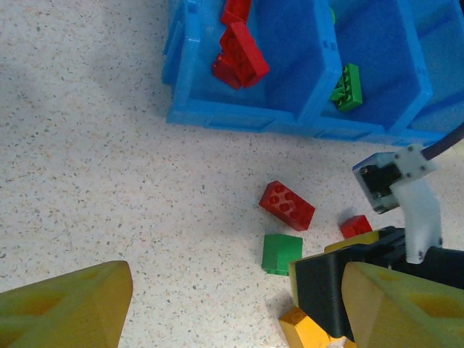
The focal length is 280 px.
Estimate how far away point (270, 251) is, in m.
0.311
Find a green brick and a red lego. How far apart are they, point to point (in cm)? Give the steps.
Green brick: at (283, 249), depth ≈ 30.3 cm
Red lego: at (279, 201), depth ≈ 32.8 cm
Gap in the image plane ≈ 5.0 cm
Depth gap = 32.8 − 30.3 = 2.5 cm
Distance = √(gap in the image plane² + depth gap²) = √(5.0² + 2.5²) = 5.6 cm
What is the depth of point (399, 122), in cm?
37.9
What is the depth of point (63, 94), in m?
0.279
